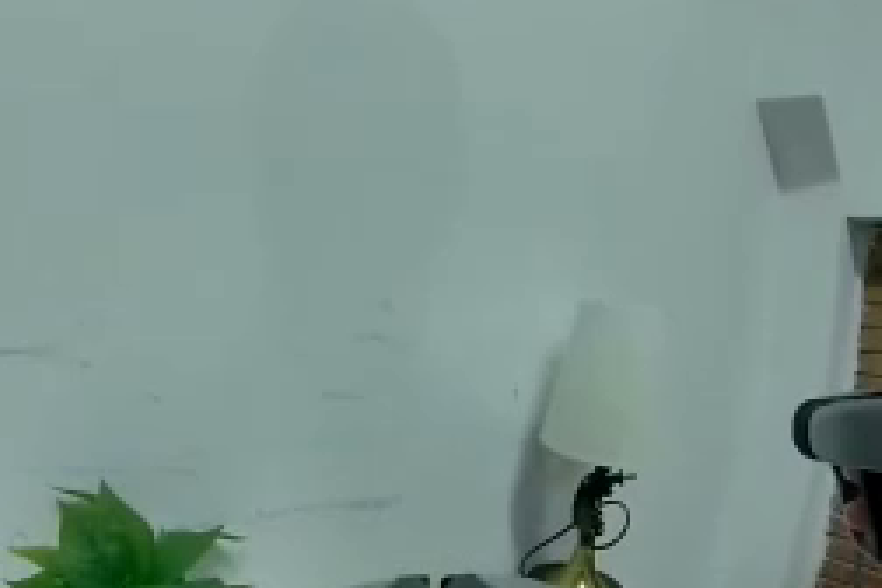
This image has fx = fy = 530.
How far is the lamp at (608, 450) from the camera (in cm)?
58.9
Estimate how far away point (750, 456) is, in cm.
111.9
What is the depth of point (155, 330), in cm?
40.8
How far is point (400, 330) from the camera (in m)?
0.55
